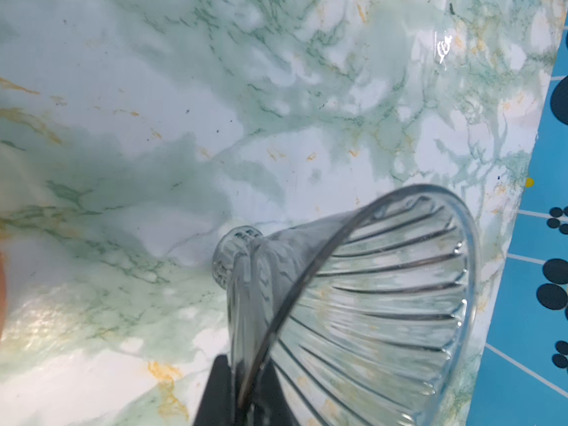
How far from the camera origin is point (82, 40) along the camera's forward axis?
11.1 cm

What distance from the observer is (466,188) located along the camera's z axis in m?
0.338

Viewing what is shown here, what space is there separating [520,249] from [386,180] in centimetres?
33.0

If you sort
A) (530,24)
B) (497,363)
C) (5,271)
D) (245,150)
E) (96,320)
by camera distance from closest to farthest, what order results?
(5,271) < (96,320) < (245,150) < (530,24) < (497,363)

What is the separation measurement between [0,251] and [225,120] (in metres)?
0.105

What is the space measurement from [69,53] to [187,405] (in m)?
0.166

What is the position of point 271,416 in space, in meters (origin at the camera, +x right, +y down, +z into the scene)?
(-0.003, 0.039, 0.073)

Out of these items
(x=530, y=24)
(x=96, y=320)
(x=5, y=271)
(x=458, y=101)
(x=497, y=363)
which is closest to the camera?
(x=5, y=271)

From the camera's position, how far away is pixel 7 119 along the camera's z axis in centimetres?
10.1

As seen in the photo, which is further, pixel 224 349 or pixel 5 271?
pixel 224 349

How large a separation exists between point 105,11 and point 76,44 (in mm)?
17

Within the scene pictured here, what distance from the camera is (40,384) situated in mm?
127

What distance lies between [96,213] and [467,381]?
442mm

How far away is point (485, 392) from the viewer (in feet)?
1.600

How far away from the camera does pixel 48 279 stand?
12.1cm

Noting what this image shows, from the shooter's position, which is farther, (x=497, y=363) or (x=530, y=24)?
(x=497, y=363)

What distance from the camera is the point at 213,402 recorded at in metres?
0.074

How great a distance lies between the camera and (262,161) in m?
0.177

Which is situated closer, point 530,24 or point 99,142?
point 99,142

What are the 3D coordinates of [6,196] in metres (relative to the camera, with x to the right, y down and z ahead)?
(-0.099, -0.005, 0.106)

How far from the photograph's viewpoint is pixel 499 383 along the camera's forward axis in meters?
0.480

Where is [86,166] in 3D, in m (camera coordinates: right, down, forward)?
(-0.078, -0.017, 0.121)
